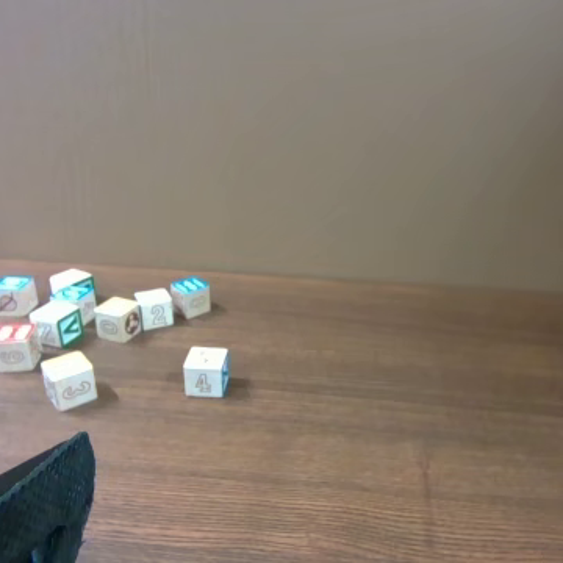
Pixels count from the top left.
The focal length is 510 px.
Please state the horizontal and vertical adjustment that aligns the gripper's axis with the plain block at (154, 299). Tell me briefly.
It's 18 centimetres left and 15 centimetres down.
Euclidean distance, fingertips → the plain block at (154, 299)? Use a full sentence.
Distance from the claw tips to the plain block at (154, 299) is estimated at 44 centimetres.
